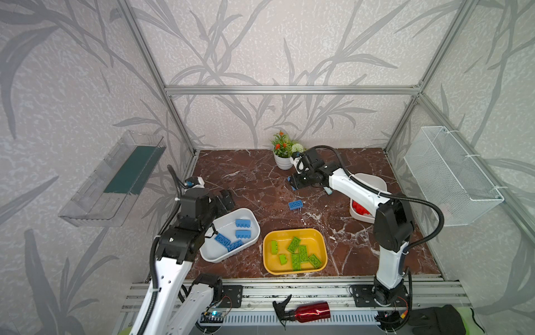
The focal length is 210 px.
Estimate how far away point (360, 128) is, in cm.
116.8
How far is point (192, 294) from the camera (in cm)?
59.6
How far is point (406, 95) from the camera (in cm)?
100.5
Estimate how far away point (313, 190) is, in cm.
105.2
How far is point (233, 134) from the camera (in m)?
1.190
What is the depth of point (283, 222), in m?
0.942
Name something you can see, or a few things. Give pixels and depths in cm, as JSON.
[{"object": "green lego pair", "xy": [302, 256], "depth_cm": 82.1}, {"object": "blue lego", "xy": [240, 233], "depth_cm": 91.6}, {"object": "green lego", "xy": [293, 246], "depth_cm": 84.5}, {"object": "green lego row", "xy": [283, 260], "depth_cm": 80.6}, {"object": "blue lego", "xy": [240, 222], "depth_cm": 90.7}, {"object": "blue lego", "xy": [230, 245], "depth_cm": 85.7}]
